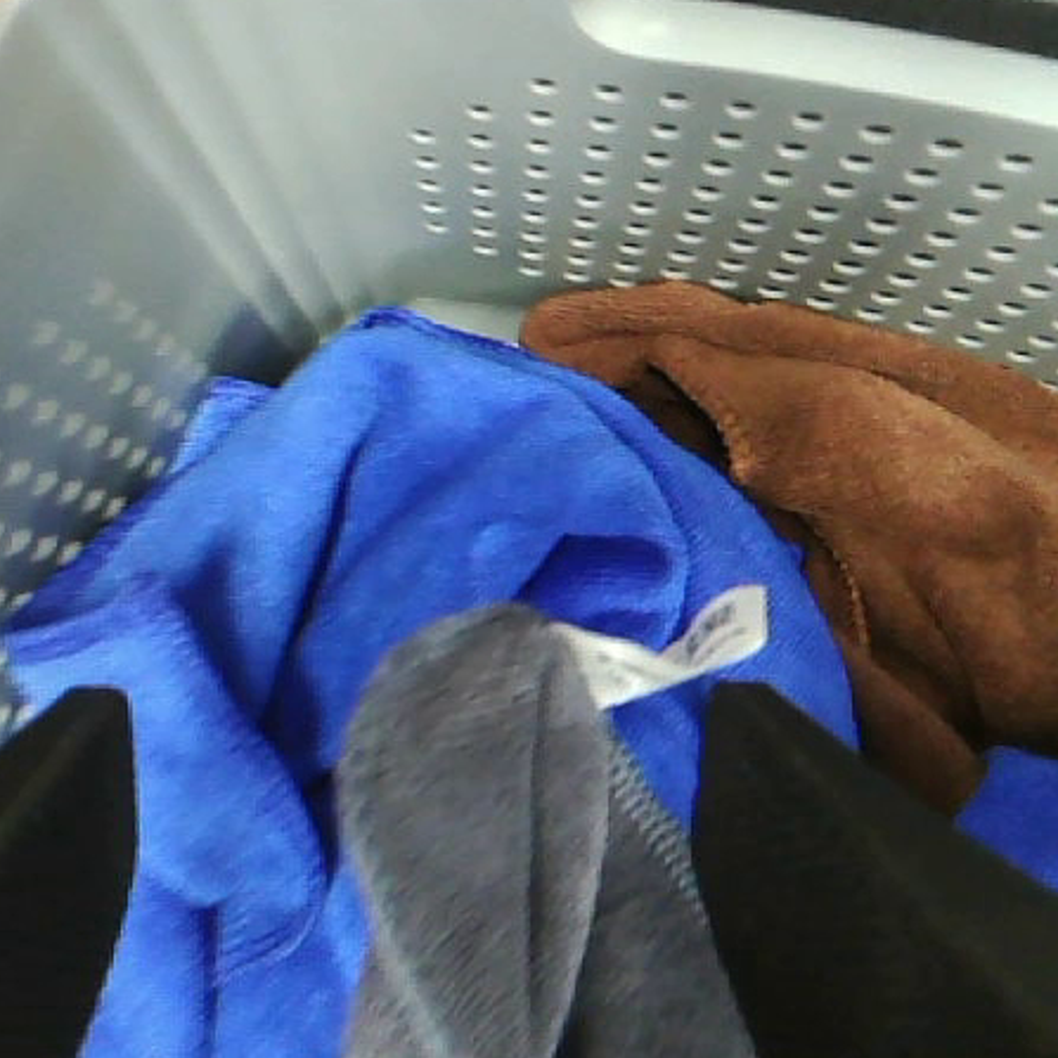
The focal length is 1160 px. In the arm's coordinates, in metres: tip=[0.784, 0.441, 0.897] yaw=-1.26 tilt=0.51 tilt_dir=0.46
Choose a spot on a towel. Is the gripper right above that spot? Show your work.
Towel: pixel (476, 834)
Where the gripper would land: (428, 734)
Offset right in the image ≈ 0.006 m
Offset up in the image ≈ -0.014 m
Image right, in the arm's axes = (cos(yaw), sin(yaw)) = (cos(-1.26), sin(-1.26)) = (0.306, -0.952)
Image up, in the arm's axes = (-sin(yaw), cos(yaw)) = (0.952, 0.306)
Move = offset right × image right + offset up × image up = 0.006 × (0.306, -0.952) + (-0.014) × (0.952, 0.306) = (-0.011, -0.010) m
Target = tip + move = (0.784, 0.441) + (-0.011, -0.010) = (0.773, 0.431) m
Distance to move = √((-0.011)² + (-0.010)²) = 0.015 m
Lined up (within 0.02 m)? 0.015 < 0.02, so yes
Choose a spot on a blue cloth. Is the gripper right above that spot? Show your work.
Blue cloth: pixel (417, 491)
Where the gripper would land: (428, 734)
Offset right in the image ≈ -0.005 m
Offset up in the image ≈ 0.039 m
Image right, in the arm's axes = (cos(yaw), sin(yaw)) = (cos(-1.26), sin(-1.26)) = (0.306, -0.952)
Image up, in the arm's axes = (-sin(yaw), cos(yaw)) = (0.952, 0.306)
Move = offset right × image right + offset up × image up = -0.005 × (0.306, -0.952) + 0.039 × (0.952, 0.306) = (0.036, 0.017) m
Target = tip + move = (0.784, 0.441) + (0.036, 0.017) = (0.820, 0.458) m
Distance to move = √(0.036² + 0.017²) = 0.040 m
Lined up (within 0.02 m)? 0.040 ≥ 0.02, so no
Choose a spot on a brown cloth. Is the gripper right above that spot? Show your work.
Brown cloth: pixel (891, 467)
Where the gripper would land: (428, 734)
Offset right in the image ≈ 0.091 m
Offset up in the image ≈ 0.047 m
Image right, in the arm's axes = (cos(yaw), sin(yaw)) = (cos(-1.26), sin(-1.26)) = (0.306, -0.952)
Image up, in the arm's axes = (-sin(yaw), cos(yaw)) = (0.952, 0.306)
Move = offset right × image right + offset up × image up = 0.091 × (0.306, -0.952) + 0.047 × (0.952, 0.306) = (0.073, -0.072) m
Target = tip + move = (0.784, 0.441) + (0.073, -0.072) = (0.857, 0.369) m
Distance to move = √(0.073² + (-0.072)²) = 0.103 m
Lined up (within 0.02 m)? 0.103 ≥ 0.02, so no
